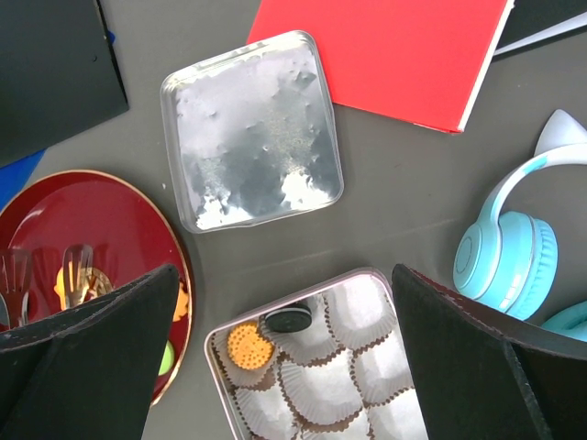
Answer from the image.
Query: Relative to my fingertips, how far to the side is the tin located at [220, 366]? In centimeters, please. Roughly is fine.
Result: left by 7
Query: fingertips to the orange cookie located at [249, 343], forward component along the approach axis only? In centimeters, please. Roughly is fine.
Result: 6
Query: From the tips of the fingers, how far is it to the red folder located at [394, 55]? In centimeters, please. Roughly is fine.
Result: 28
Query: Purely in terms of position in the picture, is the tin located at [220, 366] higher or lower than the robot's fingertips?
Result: lower
